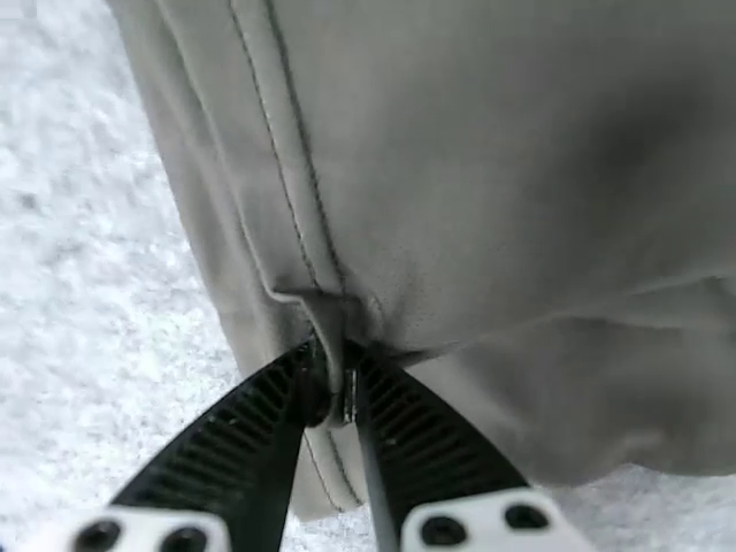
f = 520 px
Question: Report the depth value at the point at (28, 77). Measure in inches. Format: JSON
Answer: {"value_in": 4.1}

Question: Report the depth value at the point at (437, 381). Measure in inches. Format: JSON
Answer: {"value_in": 5.5}

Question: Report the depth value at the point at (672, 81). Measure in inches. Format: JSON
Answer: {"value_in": 3.8}

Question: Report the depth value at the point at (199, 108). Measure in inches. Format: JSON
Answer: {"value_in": 4.0}

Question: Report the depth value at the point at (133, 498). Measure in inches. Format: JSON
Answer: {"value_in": 3.1}

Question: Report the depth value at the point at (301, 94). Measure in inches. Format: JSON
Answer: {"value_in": 3.9}

